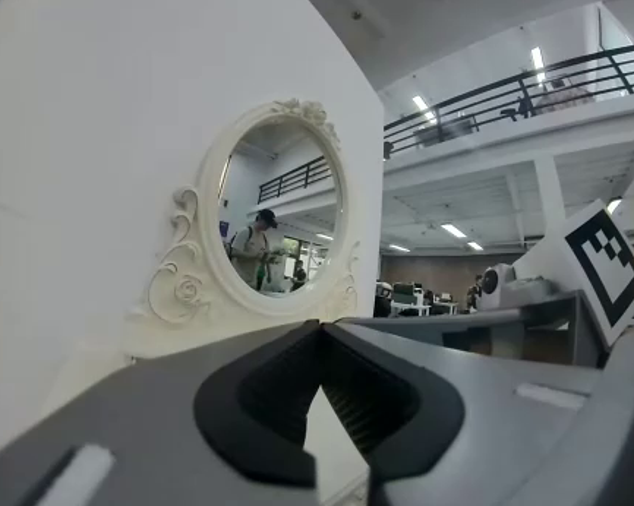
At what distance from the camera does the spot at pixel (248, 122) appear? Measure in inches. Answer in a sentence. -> The spot at pixel (248, 122) sits about 21.2 inches away.
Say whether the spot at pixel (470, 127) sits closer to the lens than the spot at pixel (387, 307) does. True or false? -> true
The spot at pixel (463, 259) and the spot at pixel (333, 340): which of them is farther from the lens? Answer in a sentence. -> The spot at pixel (463, 259), it's more distant.
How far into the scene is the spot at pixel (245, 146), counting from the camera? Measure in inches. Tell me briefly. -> 22.9 inches or so.
